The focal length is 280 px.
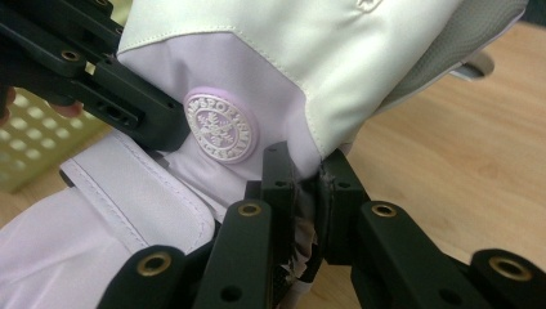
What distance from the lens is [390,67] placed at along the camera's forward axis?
0.241 feet

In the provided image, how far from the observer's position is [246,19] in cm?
7.9

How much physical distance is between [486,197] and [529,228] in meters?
0.030

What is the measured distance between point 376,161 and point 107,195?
0.641 feet

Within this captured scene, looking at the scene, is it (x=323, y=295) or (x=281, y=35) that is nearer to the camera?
(x=281, y=35)

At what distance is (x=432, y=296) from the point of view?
0.147 feet

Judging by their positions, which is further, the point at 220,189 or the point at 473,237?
the point at 473,237

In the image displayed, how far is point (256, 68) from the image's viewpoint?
0.081 m

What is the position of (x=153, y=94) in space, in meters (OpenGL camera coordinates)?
(-0.040, 0.020, -0.094)

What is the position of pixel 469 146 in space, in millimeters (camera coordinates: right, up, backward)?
(161, 7, -227)

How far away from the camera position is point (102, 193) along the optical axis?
10.1cm

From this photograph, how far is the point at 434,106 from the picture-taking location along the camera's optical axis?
253 mm

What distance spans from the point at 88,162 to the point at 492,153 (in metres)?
0.271

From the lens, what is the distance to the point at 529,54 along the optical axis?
0.270m

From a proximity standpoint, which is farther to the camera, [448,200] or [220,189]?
[448,200]

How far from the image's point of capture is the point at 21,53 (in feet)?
0.319

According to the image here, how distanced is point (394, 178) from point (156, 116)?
18.8 centimetres

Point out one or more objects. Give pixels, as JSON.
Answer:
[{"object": "round lilac snowflake badge", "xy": [220, 128]}]
